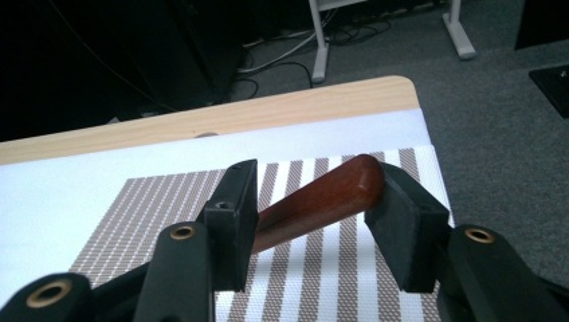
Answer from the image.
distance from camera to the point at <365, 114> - 31 cm
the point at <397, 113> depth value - 26 cm
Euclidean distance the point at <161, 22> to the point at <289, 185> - 138 cm
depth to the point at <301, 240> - 20 cm
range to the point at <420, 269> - 7 cm
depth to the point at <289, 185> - 24 cm
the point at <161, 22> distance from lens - 132 cm
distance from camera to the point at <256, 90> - 176 cm
